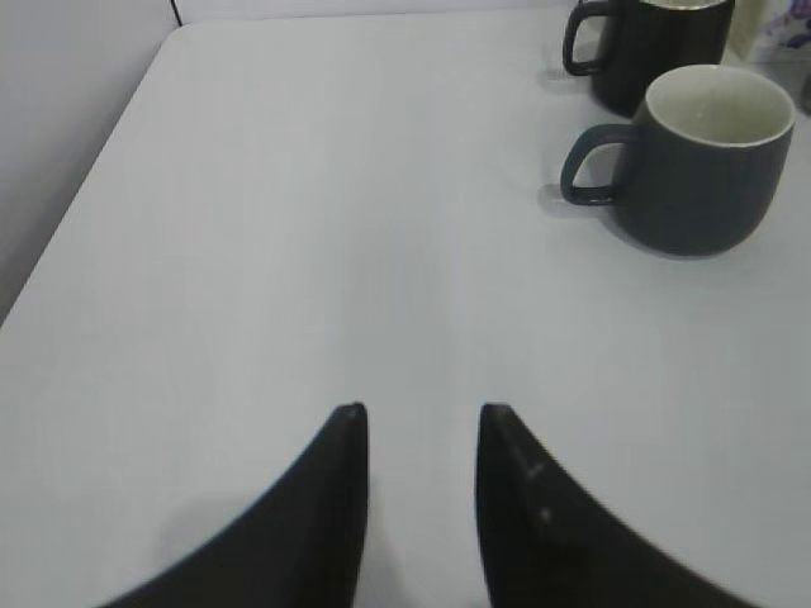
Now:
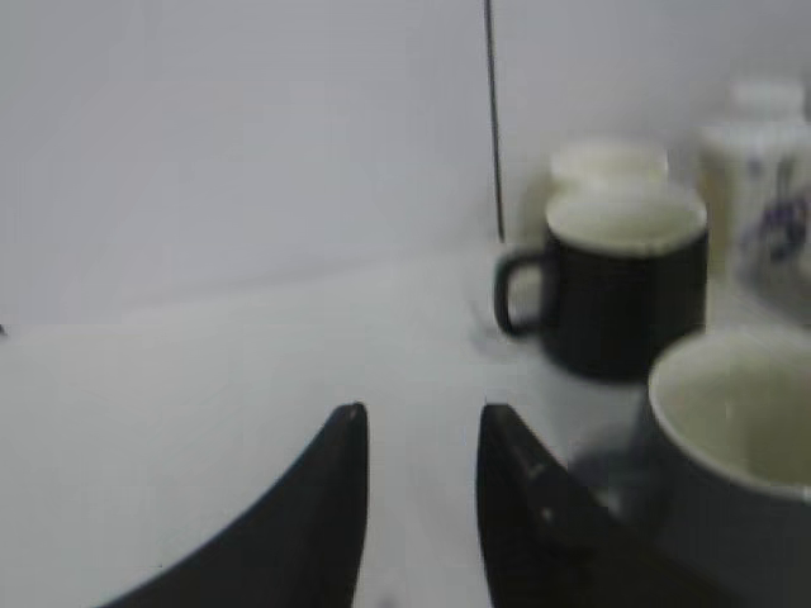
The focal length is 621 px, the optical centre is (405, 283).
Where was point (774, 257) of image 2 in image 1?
[790, 46]
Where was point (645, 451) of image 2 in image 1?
[637, 123]
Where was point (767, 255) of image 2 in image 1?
[785, 43]
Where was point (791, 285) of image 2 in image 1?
[797, 70]
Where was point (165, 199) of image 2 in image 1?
out of view
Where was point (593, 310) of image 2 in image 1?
[635, 56]
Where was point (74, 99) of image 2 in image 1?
out of view
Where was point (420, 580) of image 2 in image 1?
[484, 199]
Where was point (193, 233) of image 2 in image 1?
out of view
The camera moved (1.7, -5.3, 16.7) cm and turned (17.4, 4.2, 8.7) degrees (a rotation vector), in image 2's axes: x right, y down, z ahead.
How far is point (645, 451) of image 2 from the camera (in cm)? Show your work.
Match in image 1: (637, 123)
Lens distortion: small
With the camera's turn undone = (637, 123) rotated by (-17.4, -4.2, -8.7) degrees = (568, 288)
Disparity in y = 288 - 451 = -163 px
Pixels from centre = 288 - 283 = 5 px
Depth = (focal length * move down - pixels from centre * move ahead) / disparity = (621 * (-5.3) - 5 * 16.7) / (-163) = (-3291.3 - 83.5) / (-163) = -3374.8 / (-163) = 20.7 cm
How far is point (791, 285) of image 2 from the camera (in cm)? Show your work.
Match in image 1: (797, 70)
Lens distortion: small
With the camera's turn undone = (797, 70) rotated by (-17.4, -4.2, -8.7) degrees = (695, 223)
Disparity in x = 695 - 791 = -96 px
Pixels from centre = 695 - 405 = 290 px
Depth = (focal length * move right - pixels from centre * move ahead) / disparity = (621 * 1.7 - 290 * 16.7) / (-96) = (1055.7 - 4843) / (-96) = -3787.3 / (-96) = 39.5 cm
